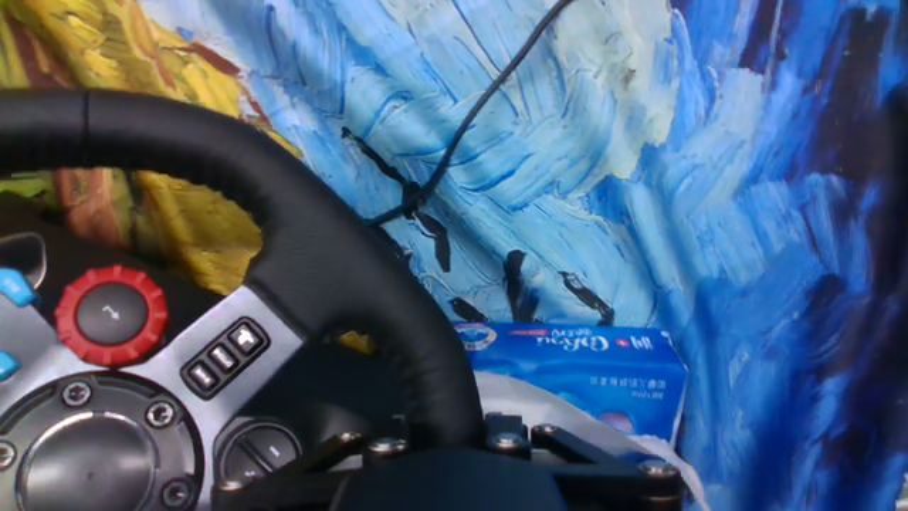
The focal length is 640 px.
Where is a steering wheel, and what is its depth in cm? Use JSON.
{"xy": [327, 283], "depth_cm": 24.3}
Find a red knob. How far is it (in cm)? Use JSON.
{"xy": [111, 310], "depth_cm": 22.2}
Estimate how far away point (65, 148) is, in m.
0.227
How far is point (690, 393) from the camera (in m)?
0.398
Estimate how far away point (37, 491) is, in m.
0.201
